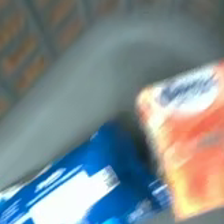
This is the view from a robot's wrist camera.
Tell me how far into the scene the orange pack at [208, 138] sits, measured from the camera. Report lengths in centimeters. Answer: 23.9 cm
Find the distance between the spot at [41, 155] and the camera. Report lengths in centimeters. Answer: 26.8 cm
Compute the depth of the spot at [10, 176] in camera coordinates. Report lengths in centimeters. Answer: 26.4 cm
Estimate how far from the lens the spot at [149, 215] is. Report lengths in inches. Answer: 9.8 in
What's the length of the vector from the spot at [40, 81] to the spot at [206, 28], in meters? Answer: 0.102 m
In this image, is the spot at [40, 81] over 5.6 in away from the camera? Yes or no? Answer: yes
